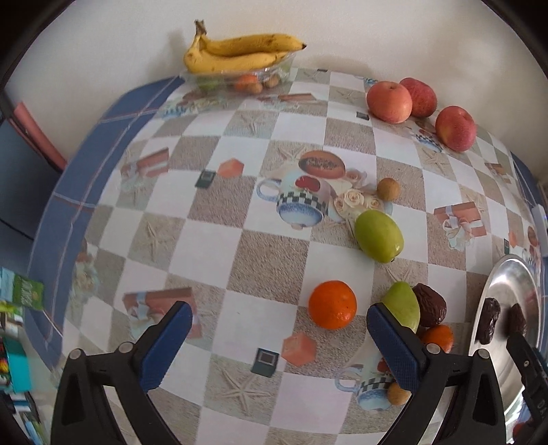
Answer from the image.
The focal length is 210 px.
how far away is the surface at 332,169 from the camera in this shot approx. 21.7 cm
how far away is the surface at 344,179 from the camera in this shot approx. 21.3 cm
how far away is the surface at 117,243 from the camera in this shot approx. 20.3 cm
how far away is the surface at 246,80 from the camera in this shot approx. 25.8 cm
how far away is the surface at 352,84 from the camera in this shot approx. 29.0 cm
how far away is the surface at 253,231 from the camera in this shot approx. 20.0 cm
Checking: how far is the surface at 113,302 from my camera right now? approx. 17.8 cm
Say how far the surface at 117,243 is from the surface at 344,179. approx. 27.5 cm
